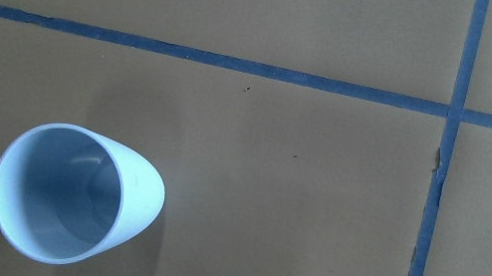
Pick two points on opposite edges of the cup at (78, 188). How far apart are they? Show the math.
Physical size ≈ 7.9 cm
Endpoints: (42, 262), (104, 137)
Apparent size = √((104 - 42)² + (262 - 137)²) = 140 px
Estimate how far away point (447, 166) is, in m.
0.347
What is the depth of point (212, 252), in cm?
35.7
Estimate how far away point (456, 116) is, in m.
0.347
